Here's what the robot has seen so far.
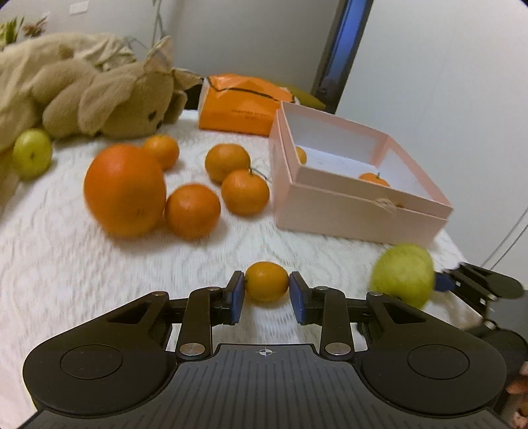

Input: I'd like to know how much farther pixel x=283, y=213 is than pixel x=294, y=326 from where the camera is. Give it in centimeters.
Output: About 6 cm further away.
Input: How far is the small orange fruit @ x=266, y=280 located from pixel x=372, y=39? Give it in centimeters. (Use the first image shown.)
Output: About 97 cm apart.
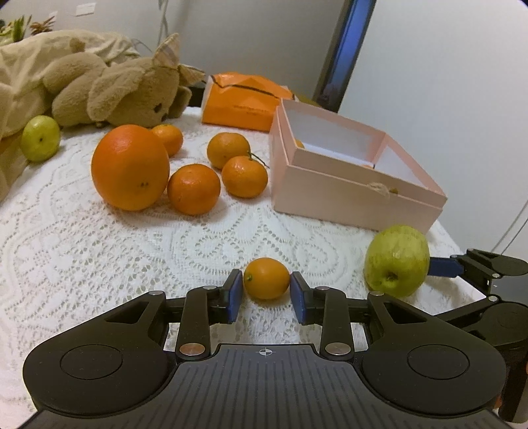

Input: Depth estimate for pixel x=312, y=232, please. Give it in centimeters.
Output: Approximately 23 cm.
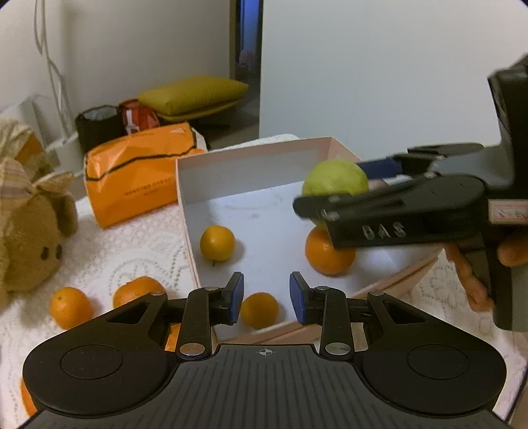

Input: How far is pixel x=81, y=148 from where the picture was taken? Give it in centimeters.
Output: It's 118 cm away.
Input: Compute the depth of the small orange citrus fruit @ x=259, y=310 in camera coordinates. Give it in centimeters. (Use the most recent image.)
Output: 18 cm or so.
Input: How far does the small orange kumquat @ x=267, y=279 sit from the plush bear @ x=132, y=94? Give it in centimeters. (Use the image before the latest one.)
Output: ~28 cm
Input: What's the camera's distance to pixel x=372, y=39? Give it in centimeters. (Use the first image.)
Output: Approximately 68 cm.
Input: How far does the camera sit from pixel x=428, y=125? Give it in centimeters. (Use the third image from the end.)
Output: It's roughly 53 cm from the lens.
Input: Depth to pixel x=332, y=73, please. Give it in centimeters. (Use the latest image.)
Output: It's 55 cm away.
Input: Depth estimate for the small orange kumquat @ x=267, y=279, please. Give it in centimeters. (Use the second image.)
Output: The camera is 14 cm from the small orange kumquat @ x=267, y=279.
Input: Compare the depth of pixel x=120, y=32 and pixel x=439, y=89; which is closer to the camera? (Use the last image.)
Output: Pixel x=439, y=89, it seems.
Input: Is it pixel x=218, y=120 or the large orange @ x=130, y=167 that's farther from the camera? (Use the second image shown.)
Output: Pixel x=218, y=120 is more distant.
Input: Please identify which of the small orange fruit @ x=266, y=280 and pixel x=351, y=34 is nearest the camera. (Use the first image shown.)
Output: That's the small orange fruit @ x=266, y=280.
